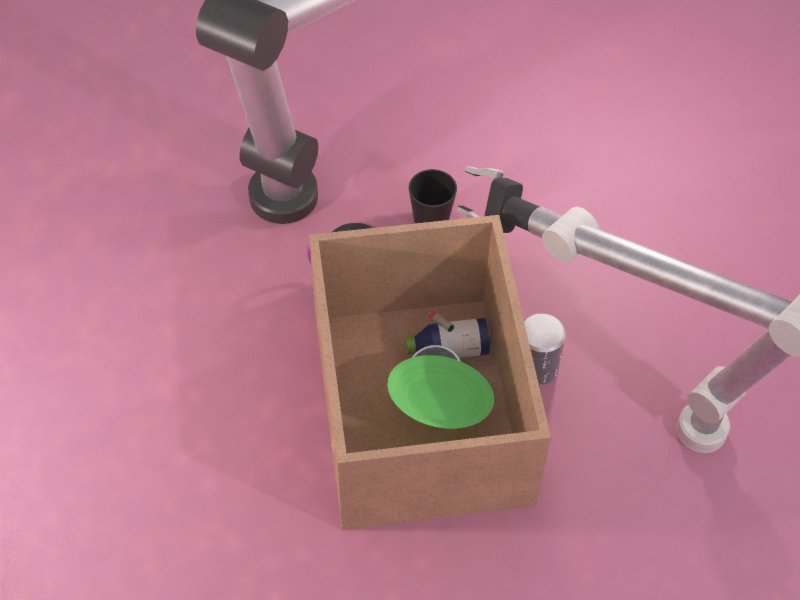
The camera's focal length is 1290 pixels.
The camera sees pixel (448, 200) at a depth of 7.4 feet.
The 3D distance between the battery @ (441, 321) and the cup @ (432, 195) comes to 0.9 feet.
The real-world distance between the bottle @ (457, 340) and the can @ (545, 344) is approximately 0.5 feet.
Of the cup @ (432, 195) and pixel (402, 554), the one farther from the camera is the cup @ (432, 195).
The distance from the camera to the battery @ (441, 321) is 6.9 feet.
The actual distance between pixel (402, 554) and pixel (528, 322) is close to 1.4 feet.
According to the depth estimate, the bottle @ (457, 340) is 6.9 feet from the camera.
